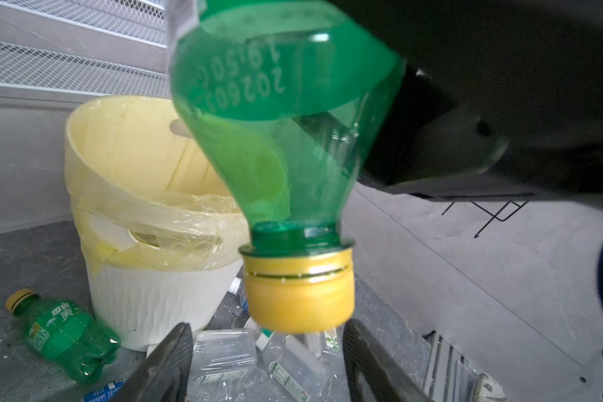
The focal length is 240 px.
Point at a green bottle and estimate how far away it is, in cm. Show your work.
Location: (61, 332)
Endpoints: (12, 294), (104, 364)
Size in pixels = sqrt((104 - 12)^2 + (364 - 294)^2) = 116 px
Physical size ≈ 16.2 cm
Depth = focal length * physical size / size in pixels = 240 * 16.2 / 116 = 33.5 cm
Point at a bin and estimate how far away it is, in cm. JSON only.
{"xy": [162, 224], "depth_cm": 20.4}
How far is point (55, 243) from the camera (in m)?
0.46
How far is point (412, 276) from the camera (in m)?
0.69
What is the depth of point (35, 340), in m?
0.31
